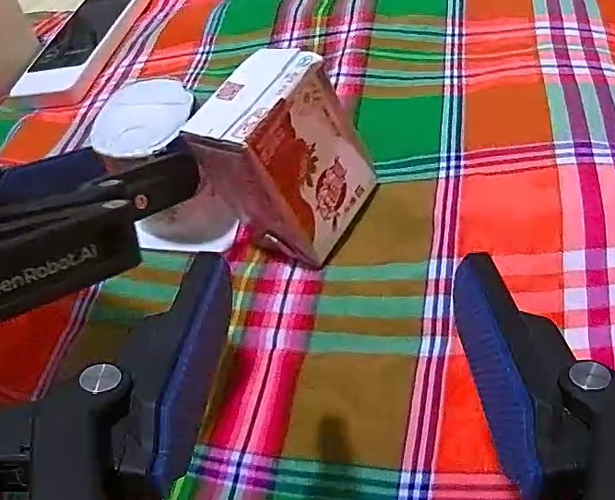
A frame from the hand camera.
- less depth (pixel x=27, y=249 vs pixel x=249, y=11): pixel x=27, y=249
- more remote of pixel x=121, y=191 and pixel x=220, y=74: pixel x=220, y=74
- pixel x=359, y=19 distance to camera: 31 cm
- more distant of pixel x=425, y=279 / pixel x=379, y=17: pixel x=379, y=17
